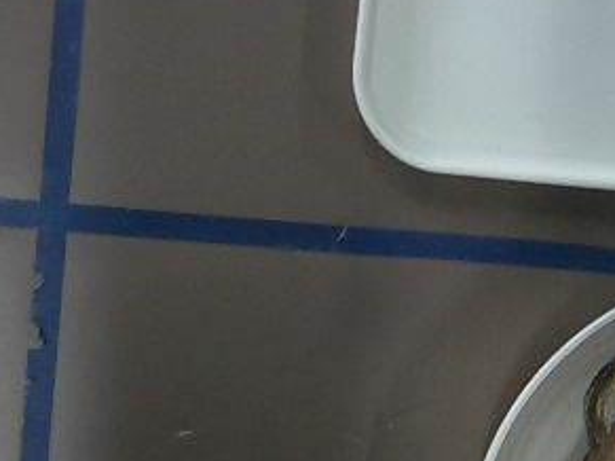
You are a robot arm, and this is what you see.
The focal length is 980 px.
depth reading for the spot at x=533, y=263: 345 mm
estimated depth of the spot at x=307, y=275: 339 mm
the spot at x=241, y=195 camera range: 336 mm
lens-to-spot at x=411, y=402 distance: 345 mm
